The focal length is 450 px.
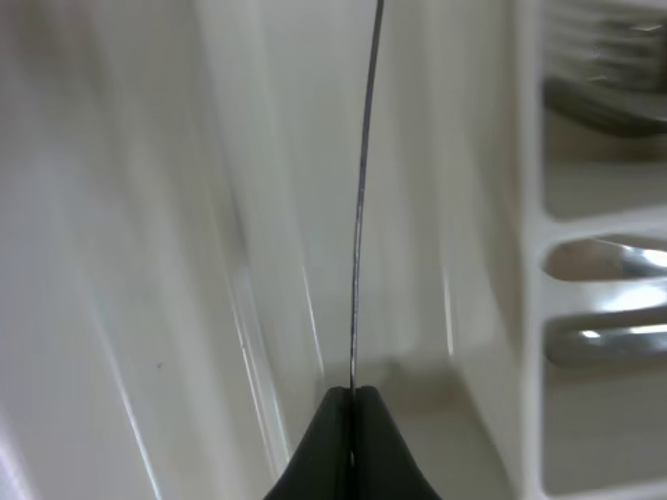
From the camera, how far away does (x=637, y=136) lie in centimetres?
16.1

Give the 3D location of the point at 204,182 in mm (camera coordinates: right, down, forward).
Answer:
(-46, -24, 166)

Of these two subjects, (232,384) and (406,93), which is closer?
(406,93)

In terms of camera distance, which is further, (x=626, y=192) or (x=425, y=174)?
(x=425, y=174)

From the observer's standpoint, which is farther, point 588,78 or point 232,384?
point 232,384

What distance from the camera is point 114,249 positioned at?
0.567 ft

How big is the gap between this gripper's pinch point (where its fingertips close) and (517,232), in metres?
0.072

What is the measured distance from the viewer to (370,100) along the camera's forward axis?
0.161 m

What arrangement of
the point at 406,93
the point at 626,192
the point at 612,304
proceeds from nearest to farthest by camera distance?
the point at 626,192
the point at 406,93
the point at 612,304

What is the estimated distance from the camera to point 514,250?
0.434 ft

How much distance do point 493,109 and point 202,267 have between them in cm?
11.8

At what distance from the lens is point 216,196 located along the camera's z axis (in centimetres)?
16.8

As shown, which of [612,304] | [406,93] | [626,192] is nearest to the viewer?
[626,192]

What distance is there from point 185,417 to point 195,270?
0.066m

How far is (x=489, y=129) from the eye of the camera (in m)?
0.134

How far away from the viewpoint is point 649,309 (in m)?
0.184

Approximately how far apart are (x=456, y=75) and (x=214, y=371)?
0.479 ft

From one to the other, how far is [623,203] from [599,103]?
40 millimetres

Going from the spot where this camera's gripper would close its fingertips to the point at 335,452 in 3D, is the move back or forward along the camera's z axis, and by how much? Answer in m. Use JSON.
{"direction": "back", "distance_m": 0.029}

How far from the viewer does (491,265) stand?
0.146 metres

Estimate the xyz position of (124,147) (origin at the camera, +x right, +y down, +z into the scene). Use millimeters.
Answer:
(-74, -36, 163)

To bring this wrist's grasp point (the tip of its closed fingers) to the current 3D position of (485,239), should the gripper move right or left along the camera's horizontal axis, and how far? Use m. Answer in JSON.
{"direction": "right", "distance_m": 0.046}

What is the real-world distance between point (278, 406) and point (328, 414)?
122 millimetres

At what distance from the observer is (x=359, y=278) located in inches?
7.03

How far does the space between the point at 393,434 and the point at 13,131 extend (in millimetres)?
163

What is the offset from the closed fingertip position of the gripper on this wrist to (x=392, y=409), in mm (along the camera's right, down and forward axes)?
(21, 33, 94)

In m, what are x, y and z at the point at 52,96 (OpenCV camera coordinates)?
(-0.095, -0.052, 0.157)
